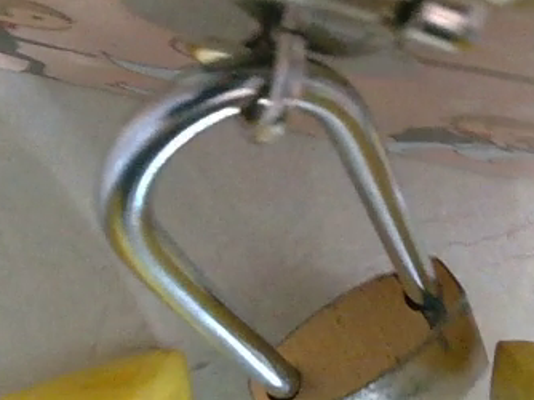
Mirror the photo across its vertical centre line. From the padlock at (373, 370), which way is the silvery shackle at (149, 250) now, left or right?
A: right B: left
A
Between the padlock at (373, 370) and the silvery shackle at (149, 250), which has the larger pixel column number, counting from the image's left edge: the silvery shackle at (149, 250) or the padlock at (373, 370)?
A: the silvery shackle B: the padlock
B
